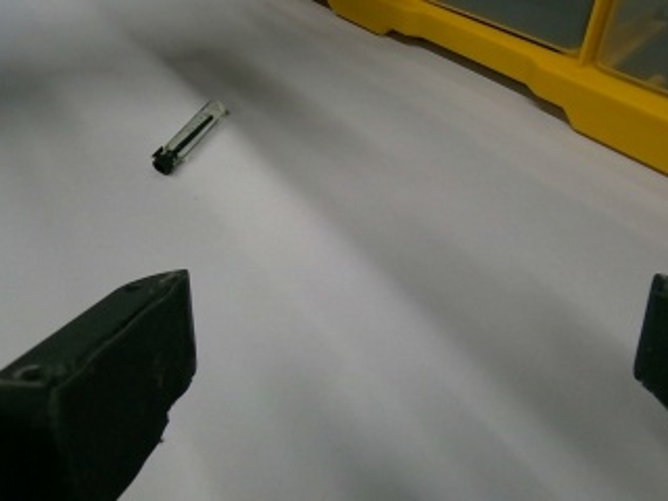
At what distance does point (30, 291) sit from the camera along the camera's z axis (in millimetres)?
195

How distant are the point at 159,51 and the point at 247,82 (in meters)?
0.087

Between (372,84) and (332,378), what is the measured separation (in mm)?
175

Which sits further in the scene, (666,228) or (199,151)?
(199,151)

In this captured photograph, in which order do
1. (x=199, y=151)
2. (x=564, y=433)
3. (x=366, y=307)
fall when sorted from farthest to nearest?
(x=199, y=151), (x=366, y=307), (x=564, y=433)

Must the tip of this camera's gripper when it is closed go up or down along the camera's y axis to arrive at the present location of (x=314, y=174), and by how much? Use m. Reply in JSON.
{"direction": "up", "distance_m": 0.042}

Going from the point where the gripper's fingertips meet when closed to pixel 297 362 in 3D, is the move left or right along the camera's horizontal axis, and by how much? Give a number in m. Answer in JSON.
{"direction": "left", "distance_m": 0.030}

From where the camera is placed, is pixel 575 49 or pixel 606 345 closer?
pixel 606 345

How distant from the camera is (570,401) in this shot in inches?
5.20

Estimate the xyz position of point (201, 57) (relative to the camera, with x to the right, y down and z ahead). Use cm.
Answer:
(-8.6, -12.7, 30.5)

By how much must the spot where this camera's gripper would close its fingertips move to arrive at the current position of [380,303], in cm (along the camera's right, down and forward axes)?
(0.0, 1.3, 5.3)

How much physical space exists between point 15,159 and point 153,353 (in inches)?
9.46

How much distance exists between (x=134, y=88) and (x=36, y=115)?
0.058 meters

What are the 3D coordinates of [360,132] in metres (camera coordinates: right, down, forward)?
(0.014, -0.060, 0.230)

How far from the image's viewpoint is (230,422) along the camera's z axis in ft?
0.478

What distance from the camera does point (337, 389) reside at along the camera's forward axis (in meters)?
0.147

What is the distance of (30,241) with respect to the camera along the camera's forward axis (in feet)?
0.702

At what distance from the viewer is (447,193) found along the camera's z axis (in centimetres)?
19.4

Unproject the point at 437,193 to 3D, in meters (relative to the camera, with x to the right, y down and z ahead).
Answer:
(0.045, -0.025, 0.195)

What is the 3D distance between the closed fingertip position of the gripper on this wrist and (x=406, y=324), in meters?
0.051

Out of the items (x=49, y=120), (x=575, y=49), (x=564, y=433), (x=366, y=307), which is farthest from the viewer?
(x=49, y=120)

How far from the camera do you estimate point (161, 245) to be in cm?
20.0

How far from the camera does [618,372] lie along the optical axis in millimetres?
135

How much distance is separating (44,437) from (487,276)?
14.2 cm

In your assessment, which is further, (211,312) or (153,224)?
(153,224)

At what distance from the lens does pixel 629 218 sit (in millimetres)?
171

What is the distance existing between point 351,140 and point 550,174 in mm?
95
